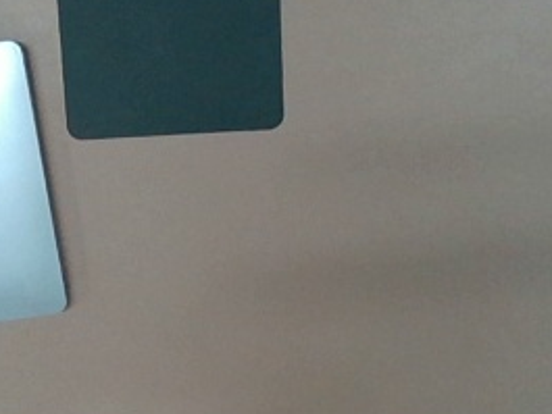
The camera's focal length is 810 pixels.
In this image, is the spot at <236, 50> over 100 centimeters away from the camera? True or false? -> false
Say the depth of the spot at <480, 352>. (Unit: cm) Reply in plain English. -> Maybe 67.4 centimeters.
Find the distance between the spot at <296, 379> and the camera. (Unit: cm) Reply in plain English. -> I'd say 65.9 centimeters.
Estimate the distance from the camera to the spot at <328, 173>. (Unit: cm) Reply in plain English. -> It's roughly 63.4 centimeters from the lens.
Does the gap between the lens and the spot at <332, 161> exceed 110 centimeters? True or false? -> false
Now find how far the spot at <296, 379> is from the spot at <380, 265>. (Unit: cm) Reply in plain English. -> About 11.4 centimeters.
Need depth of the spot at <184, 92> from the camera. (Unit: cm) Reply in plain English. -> The depth is 60.9 centimeters.
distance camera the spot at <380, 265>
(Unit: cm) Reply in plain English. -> 65.1 centimeters.
